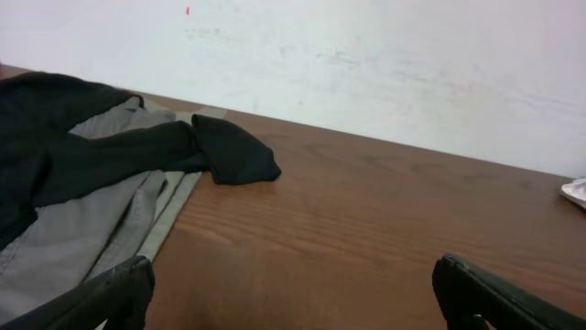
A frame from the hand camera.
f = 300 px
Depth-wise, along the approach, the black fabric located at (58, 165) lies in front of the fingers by 19 centimeters.
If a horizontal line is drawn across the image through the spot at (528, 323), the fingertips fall above it.
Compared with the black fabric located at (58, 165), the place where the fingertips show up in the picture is lower.
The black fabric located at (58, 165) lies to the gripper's left.
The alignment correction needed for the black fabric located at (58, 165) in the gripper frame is 23 centimeters to the left and 6 centimeters down.
